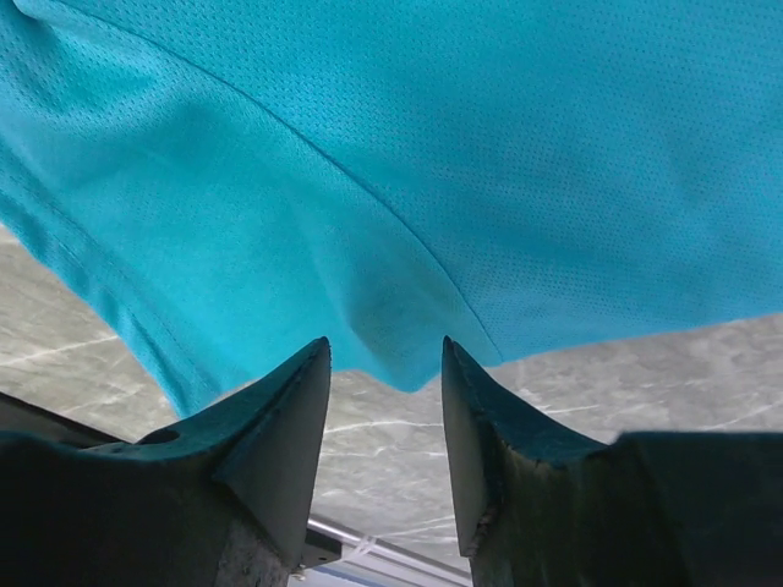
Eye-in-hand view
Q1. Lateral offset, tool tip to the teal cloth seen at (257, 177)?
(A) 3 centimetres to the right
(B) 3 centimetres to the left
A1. B

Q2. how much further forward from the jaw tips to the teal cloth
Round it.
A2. 3 centimetres.

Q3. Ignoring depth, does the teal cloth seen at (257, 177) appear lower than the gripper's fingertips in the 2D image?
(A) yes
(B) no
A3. B

